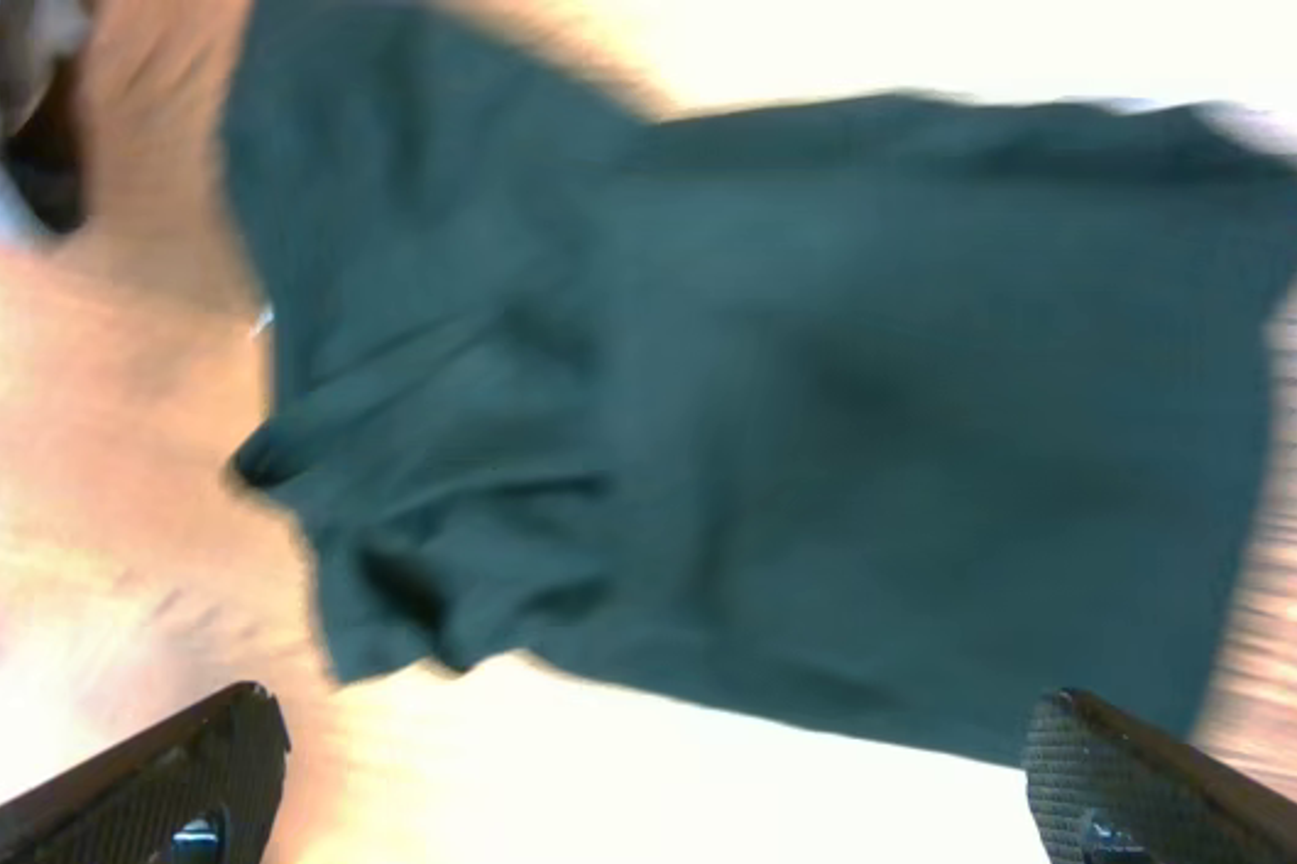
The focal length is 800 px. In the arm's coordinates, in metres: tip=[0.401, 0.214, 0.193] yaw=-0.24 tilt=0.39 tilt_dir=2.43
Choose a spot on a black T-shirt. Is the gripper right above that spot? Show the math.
Black T-shirt: pixel (767, 424)
Spot straight below the gripper: (857, 403)
Gap right in the image ≈ -0.032 m
Gap up in the image ≈ -0.011 m
Image right, in the arm's axes = (cos(yaw), sin(yaw)) = (cos(-0.24), sin(-0.24)) = (0.971, -0.238)
Image up, in the arm's axes = (-sin(yaw), cos(yaw)) = (0.238, 0.971)
Move = gap right × image right + gap up × image up = -0.032 × (0.971, -0.238) + (-0.011) × (0.238, 0.971) = (-0.034, -0.003) m
Goal = tip + move = (0.401, 0.214) + (-0.034, -0.003) = (0.367, 0.211) m
Distance to move = √((-0.034)² + (-0.003)²) = 0.034 m
Lined up (within 0.02 m)? 0.034 ≥ 0.02, so no
